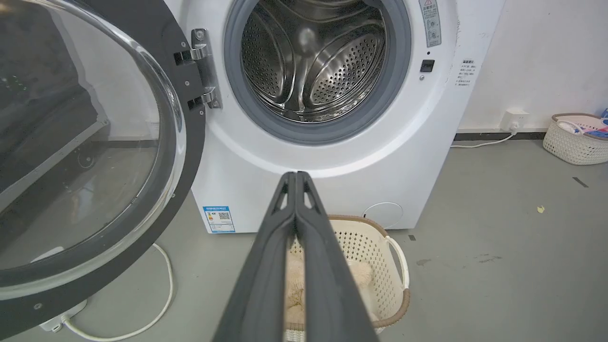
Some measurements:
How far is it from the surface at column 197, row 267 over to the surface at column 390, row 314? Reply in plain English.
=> About 19.4 inches, straight-line.
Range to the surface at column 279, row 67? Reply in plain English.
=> Estimated at 30.4 inches.
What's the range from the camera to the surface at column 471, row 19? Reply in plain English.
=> That's 14.4 inches.
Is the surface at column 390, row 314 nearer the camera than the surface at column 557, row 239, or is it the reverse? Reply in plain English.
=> That's the surface at column 390, row 314.
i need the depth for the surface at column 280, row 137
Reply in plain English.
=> About 20.3 inches.
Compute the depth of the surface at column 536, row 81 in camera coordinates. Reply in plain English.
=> Looks like 37.9 inches.
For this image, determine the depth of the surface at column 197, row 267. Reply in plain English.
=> Approximately 24.7 inches.
